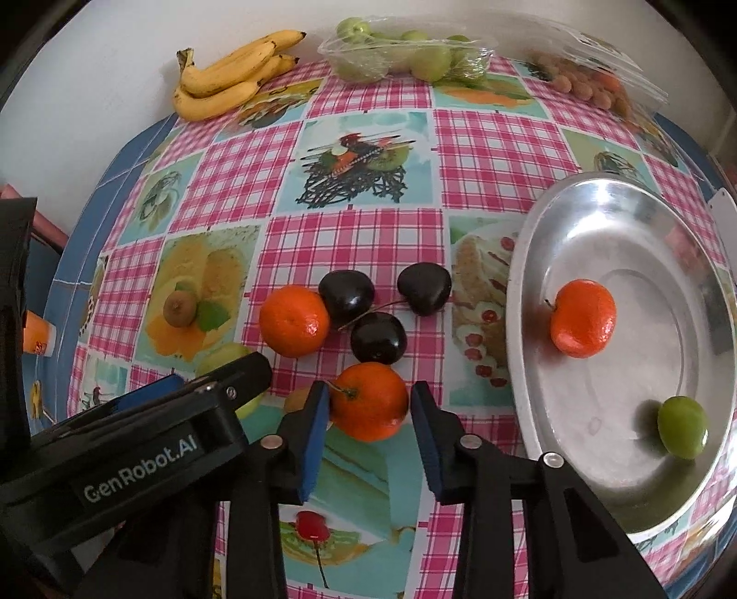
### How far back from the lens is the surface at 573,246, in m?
Looks like 0.141m.

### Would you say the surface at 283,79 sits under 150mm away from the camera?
no

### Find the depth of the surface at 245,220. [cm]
That's 19.5cm.

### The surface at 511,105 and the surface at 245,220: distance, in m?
Close to 0.267m.

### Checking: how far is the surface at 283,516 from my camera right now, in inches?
It's about 5.0in away.

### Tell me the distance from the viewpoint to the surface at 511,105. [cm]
Approximately 18.9cm.

